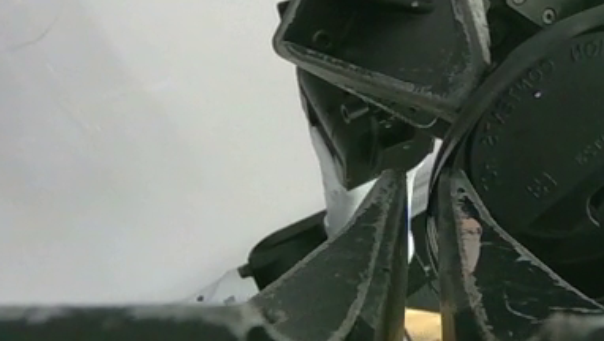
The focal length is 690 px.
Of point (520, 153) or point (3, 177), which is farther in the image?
point (3, 177)

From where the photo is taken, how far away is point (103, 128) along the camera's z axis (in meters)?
0.791

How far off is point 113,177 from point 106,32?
17.4 centimetres

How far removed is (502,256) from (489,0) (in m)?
0.164

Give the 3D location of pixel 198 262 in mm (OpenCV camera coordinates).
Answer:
(-125, 114, 919)

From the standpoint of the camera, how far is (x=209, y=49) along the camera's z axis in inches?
30.35

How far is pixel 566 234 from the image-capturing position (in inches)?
6.91

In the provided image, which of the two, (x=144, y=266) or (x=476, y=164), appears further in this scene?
(x=144, y=266)

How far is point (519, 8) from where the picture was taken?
0.752 feet

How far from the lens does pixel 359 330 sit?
6.6cm

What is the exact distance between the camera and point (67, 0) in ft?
2.327

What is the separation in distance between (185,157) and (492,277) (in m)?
0.765

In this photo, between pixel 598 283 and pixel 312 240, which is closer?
pixel 598 283

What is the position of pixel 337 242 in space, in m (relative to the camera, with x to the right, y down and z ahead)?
(0.006, 0.010, 0.102)

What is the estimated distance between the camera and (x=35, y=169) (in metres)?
0.798

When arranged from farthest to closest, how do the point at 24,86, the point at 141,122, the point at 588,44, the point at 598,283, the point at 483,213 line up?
1. the point at 141,122
2. the point at 24,86
3. the point at 598,283
4. the point at 588,44
5. the point at 483,213

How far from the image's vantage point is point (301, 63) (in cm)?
19.7

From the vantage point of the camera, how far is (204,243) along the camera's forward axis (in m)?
0.906

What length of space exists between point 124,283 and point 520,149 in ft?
2.632

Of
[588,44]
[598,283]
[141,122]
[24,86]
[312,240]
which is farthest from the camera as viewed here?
[141,122]

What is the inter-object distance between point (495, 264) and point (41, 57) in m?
0.717

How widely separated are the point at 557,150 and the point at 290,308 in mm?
109

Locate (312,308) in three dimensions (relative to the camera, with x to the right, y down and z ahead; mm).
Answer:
(2, 15, 78)
